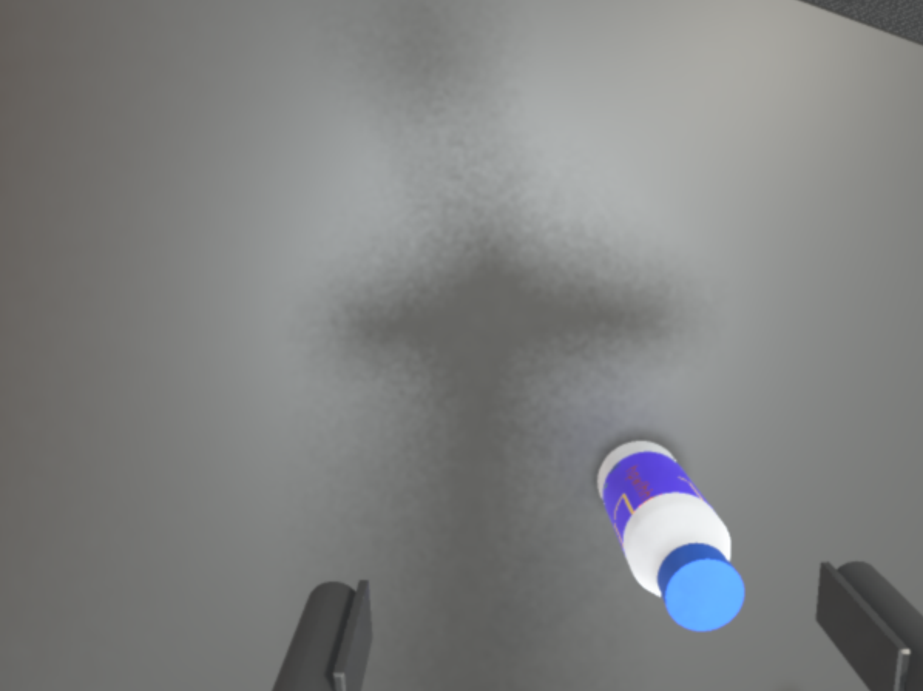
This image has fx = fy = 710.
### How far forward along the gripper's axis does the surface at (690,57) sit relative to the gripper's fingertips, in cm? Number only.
21.0

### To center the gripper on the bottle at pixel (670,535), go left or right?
right

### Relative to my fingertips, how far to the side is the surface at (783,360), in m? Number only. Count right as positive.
0.132

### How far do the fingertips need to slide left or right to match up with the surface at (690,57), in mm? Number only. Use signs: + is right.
75

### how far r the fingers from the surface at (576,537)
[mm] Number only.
228

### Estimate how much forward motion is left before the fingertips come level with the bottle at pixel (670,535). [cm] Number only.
11.6

